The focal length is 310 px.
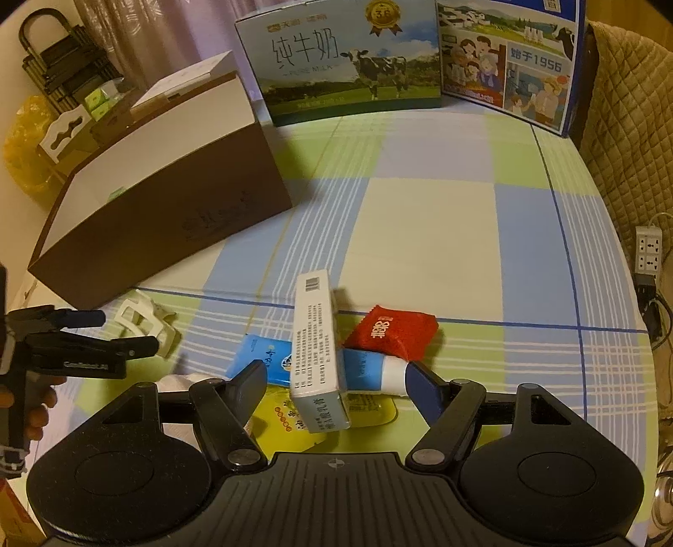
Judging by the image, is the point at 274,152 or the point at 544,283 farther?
the point at 274,152

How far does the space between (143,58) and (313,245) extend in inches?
69.08

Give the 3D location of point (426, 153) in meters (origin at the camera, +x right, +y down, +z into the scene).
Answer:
(0.114, -0.174, 0.359)

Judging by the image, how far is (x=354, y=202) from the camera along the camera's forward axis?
336mm

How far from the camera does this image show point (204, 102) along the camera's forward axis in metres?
0.40

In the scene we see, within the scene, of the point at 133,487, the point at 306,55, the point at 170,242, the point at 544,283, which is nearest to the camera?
the point at 133,487

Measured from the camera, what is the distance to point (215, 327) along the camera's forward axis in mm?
290

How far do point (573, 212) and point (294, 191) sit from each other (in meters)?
0.33

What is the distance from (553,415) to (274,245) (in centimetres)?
30.0

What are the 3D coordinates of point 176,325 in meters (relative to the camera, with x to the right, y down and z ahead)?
(-0.170, 0.036, 0.302)

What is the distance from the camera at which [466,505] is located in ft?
0.14

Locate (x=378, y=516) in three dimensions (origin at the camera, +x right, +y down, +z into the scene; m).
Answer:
(0.007, 0.037, 0.042)

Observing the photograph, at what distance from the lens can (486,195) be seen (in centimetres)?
30.5

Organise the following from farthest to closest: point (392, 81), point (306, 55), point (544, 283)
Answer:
point (392, 81), point (306, 55), point (544, 283)

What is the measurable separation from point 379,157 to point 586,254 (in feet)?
0.89

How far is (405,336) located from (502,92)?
1.357 feet

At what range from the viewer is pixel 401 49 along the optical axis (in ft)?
1.09

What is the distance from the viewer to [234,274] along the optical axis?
319 millimetres

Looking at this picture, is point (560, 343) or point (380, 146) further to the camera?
point (380, 146)

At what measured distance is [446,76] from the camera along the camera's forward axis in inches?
15.79

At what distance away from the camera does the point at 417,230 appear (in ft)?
0.98

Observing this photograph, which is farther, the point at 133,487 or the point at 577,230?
the point at 577,230

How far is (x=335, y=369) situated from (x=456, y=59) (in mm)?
483
